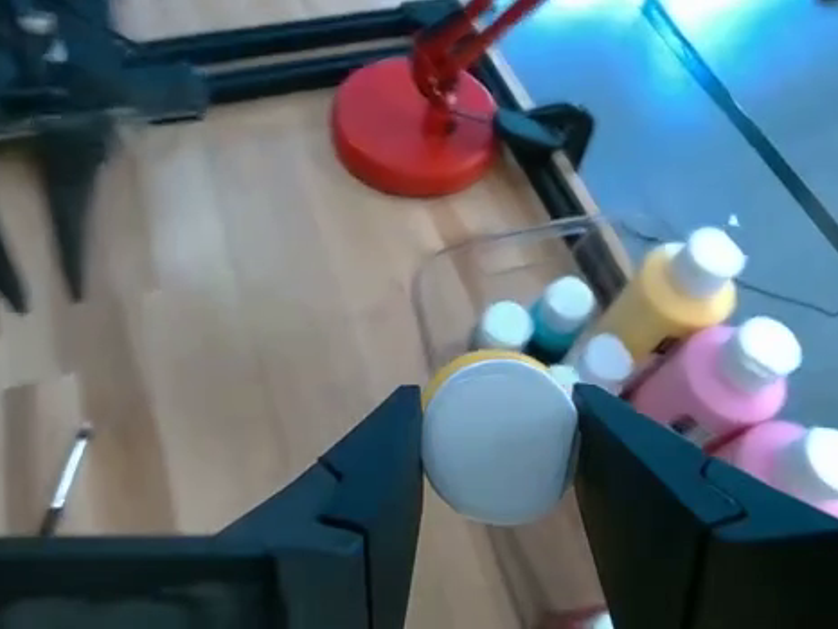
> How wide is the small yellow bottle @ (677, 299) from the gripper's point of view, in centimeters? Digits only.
4.5
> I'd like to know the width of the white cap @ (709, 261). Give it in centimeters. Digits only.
3.3
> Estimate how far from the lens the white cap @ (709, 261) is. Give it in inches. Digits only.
10.4
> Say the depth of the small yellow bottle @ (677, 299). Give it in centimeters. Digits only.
28.3
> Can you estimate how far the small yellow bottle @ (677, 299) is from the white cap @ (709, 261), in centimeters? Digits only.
2.6
